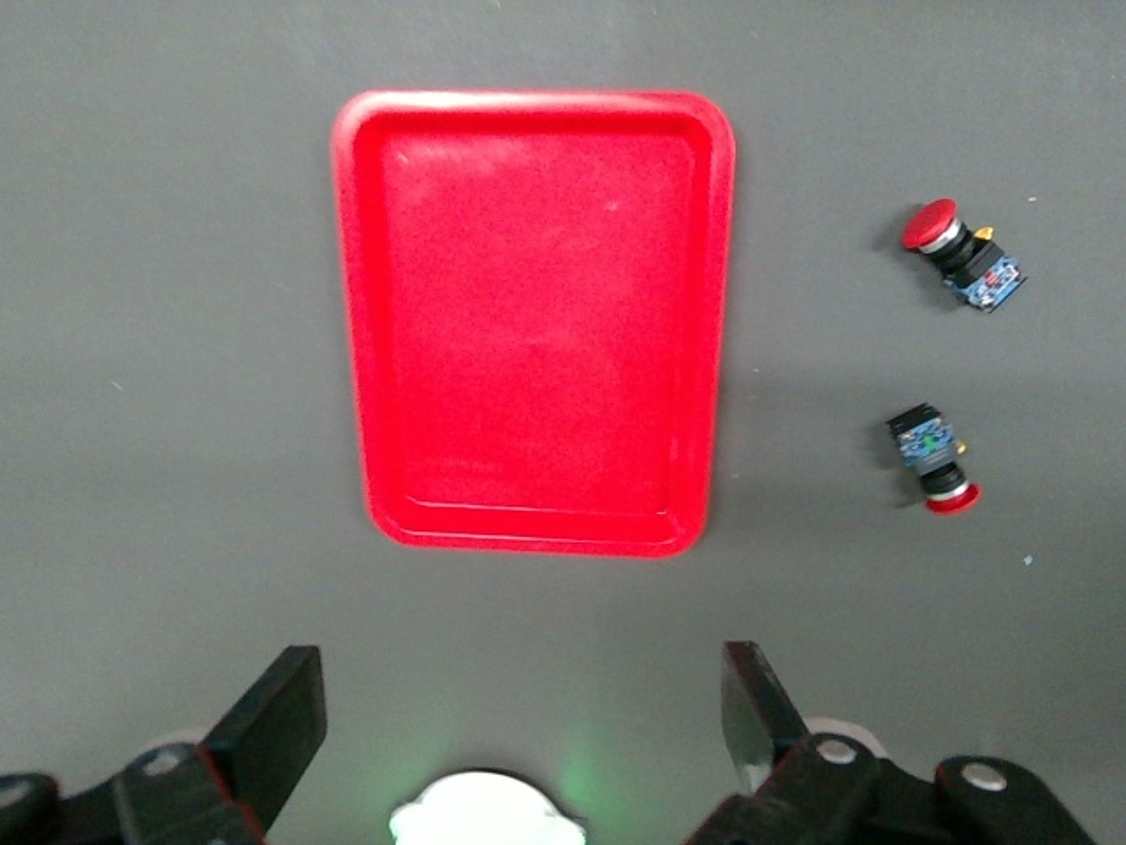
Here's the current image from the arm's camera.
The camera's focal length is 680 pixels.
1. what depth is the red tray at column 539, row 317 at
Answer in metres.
Roughly 0.505m.
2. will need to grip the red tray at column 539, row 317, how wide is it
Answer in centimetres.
Roughly 26.9cm.
